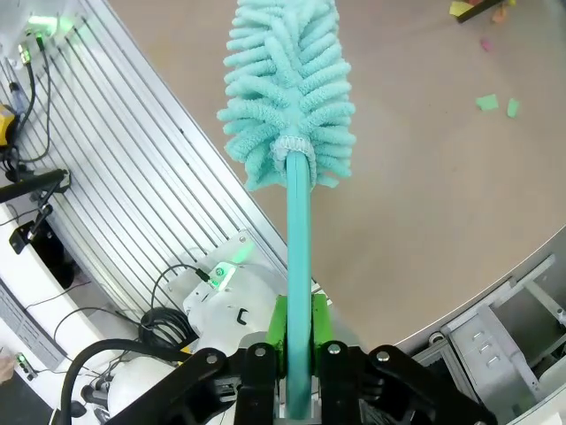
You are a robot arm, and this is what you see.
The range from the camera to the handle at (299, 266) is 0.124 meters.
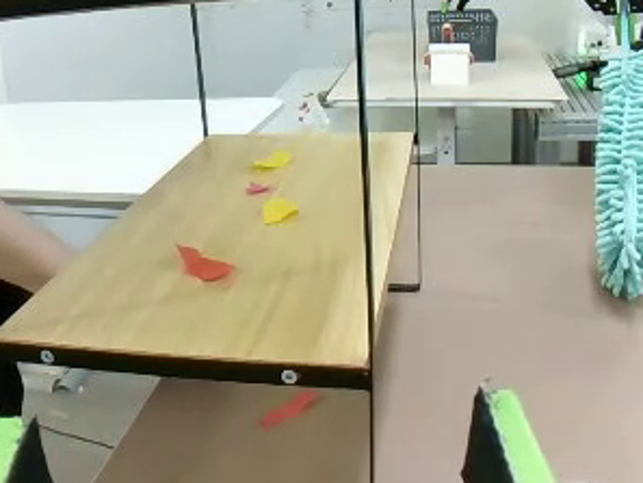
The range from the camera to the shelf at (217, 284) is 0.437 meters.
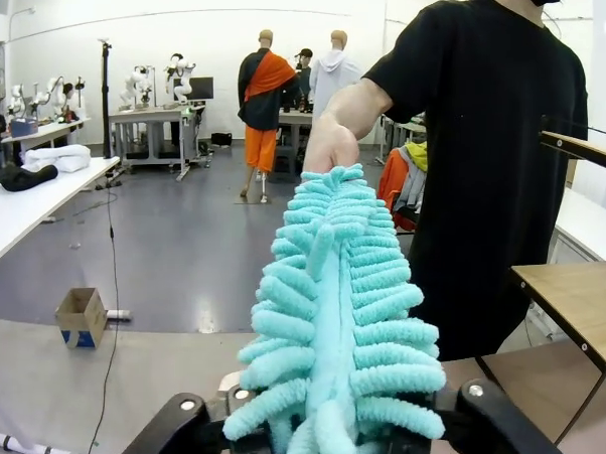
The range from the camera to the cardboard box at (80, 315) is 1.452 meters.
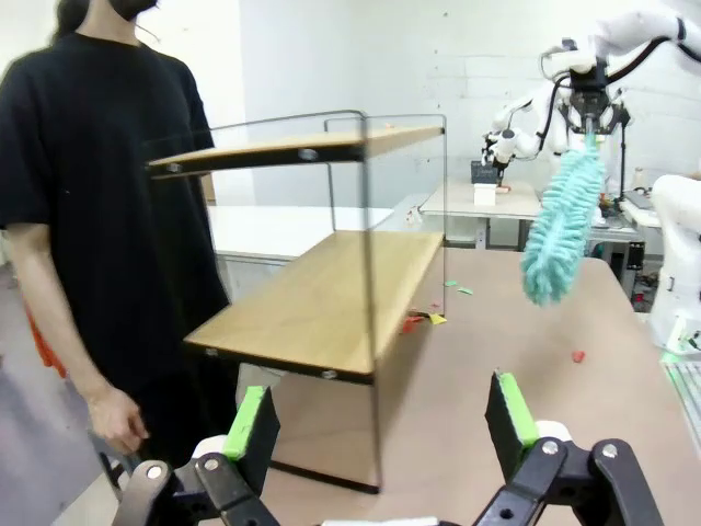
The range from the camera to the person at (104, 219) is 0.528 meters.
